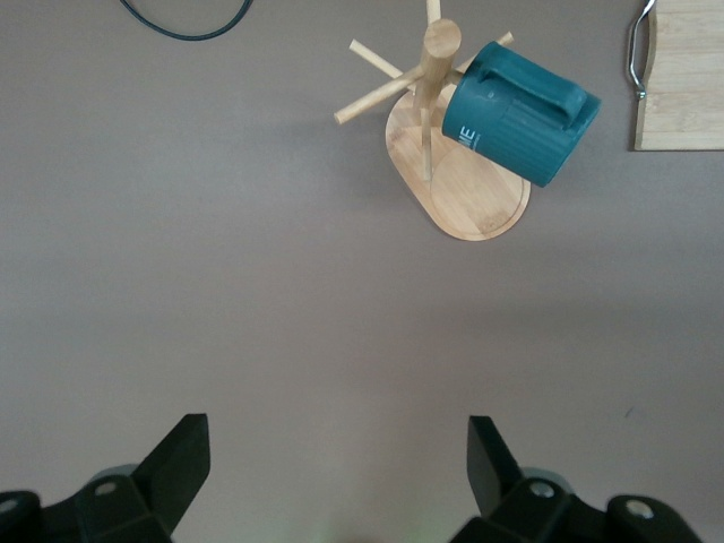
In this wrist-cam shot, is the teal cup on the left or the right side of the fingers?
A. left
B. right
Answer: B
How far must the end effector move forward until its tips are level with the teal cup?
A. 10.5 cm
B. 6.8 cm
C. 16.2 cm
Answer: C
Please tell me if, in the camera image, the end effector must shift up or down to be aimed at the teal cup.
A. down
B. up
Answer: B
